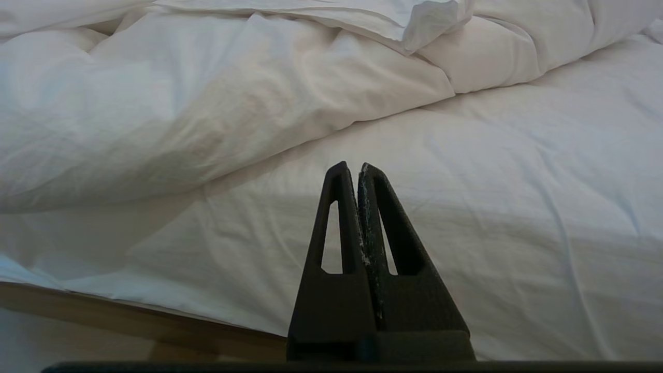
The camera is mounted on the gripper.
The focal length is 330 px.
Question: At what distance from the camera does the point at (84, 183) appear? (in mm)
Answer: 310 mm

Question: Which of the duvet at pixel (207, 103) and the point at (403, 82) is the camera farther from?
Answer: the point at (403, 82)

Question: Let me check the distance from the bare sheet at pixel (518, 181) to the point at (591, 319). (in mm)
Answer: 147 mm

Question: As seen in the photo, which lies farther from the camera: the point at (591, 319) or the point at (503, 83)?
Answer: the point at (503, 83)

